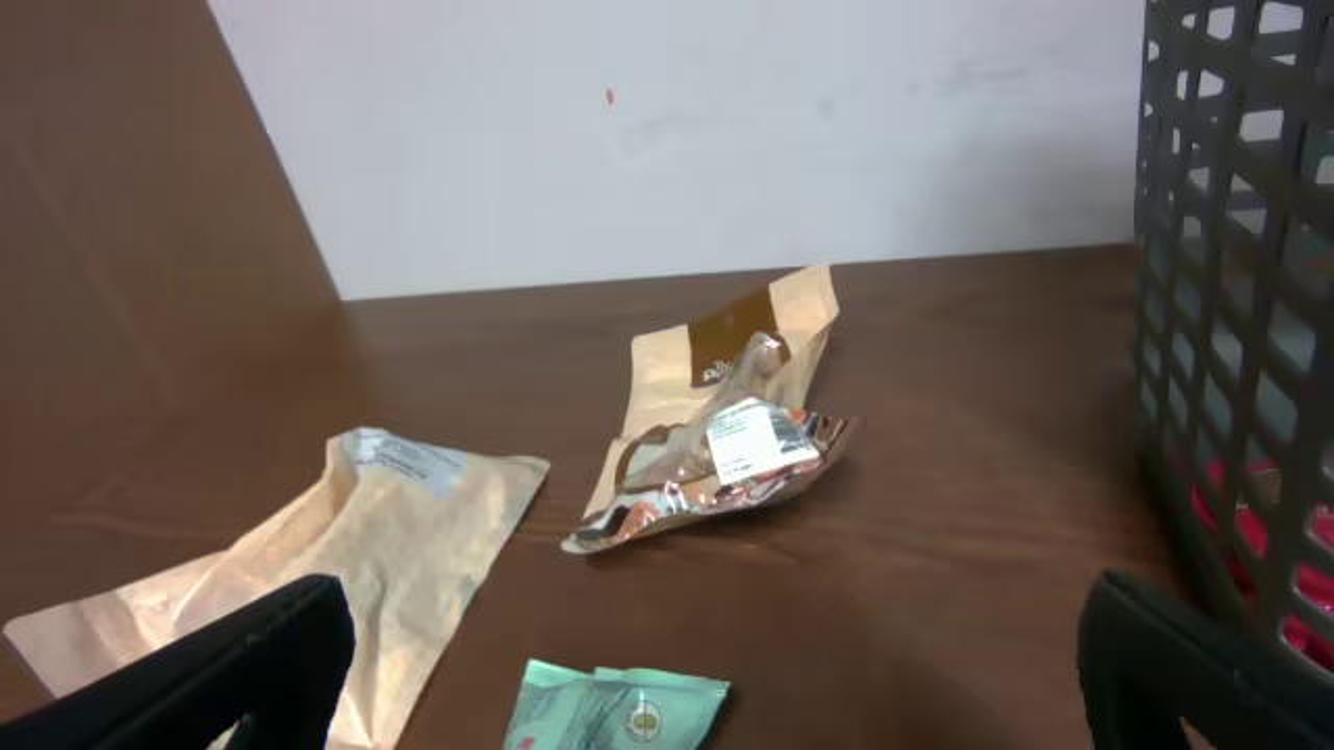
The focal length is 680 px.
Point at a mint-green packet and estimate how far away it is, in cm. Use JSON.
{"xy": [613, 709], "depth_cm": 23.2}
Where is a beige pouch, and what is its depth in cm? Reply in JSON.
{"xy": [401, 523], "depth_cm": 34.8}
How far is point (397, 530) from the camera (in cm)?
34.6
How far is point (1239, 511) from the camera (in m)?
0.22
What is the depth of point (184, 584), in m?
0.30
